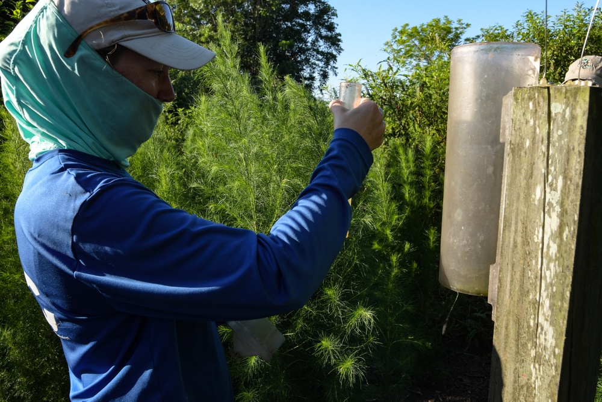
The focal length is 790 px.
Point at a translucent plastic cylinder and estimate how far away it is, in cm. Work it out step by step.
Location: (477, 156)
Edge pixels: (460, 292), (493, 42)
Span in the image = sqrt((493 - 460)^2 + (292 - 42)^2) = 252 px
Real span: about 34.3 cm
Depth = focal length * real span / span in the image = 790 * 34.3 / 252 = 107.5 cm
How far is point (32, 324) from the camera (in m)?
1.44
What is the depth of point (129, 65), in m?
0.82
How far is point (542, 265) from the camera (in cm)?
89.6
